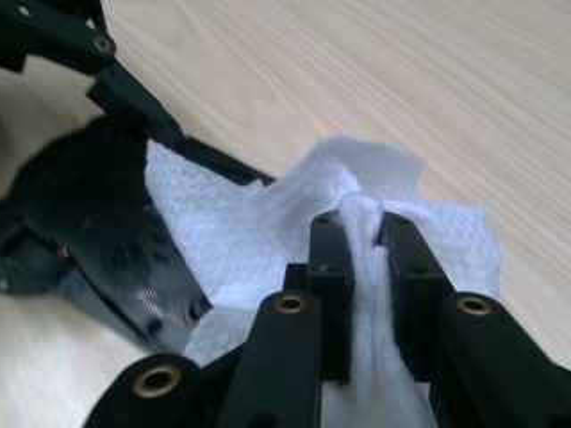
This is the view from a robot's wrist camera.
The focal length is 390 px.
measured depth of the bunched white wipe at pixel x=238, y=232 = 12 centimetres
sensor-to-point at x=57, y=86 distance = 22 centimetres
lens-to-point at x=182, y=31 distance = 25 centimetres
